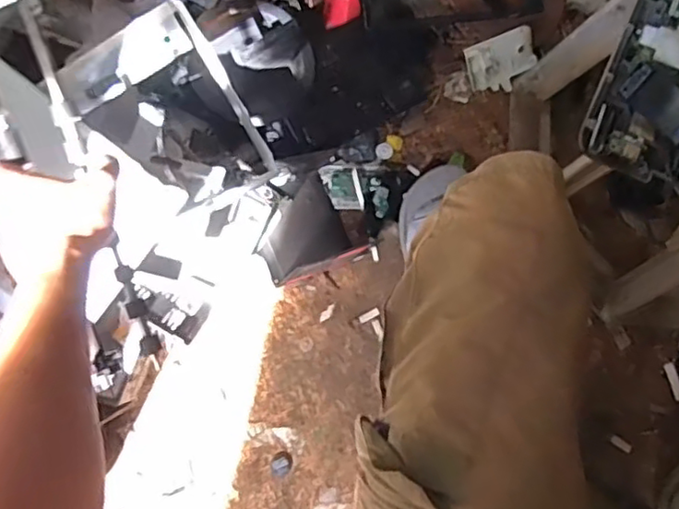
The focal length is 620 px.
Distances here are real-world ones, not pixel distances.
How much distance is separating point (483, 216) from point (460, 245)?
0.027m

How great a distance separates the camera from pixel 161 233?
29.35 inches

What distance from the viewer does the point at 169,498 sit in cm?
87.7

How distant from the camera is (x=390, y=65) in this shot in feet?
2.993

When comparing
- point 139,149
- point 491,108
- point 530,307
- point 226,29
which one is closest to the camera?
point 530,307

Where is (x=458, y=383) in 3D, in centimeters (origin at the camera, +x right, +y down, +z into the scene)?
(7.6, 8.0, 39.4)

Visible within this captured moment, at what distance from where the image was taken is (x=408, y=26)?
3.045 ft

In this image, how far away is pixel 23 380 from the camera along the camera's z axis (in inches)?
14.70

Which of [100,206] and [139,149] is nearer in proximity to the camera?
[100,206]

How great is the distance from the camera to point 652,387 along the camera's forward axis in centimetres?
86.1

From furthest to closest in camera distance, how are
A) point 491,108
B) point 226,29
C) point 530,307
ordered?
point 491,108 > point 226,29 > point 530,307

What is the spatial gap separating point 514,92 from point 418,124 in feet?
0.521

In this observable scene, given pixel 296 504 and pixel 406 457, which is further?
pixel 296 504

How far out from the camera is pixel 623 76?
549 millimetres

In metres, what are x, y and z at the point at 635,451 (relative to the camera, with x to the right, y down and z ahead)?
(0.406, 0.270, 0.841)

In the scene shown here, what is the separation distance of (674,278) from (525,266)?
1.305 ft

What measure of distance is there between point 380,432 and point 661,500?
575mm

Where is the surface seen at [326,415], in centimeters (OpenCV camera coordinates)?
(-1.5, 21.9, 89.0)

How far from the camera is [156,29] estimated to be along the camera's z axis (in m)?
0.669

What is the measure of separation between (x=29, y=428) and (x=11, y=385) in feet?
0.083

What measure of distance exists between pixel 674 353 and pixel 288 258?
1.883 feet

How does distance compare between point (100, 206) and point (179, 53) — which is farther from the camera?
point (179, 53)

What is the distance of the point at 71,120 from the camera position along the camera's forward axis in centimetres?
50.3
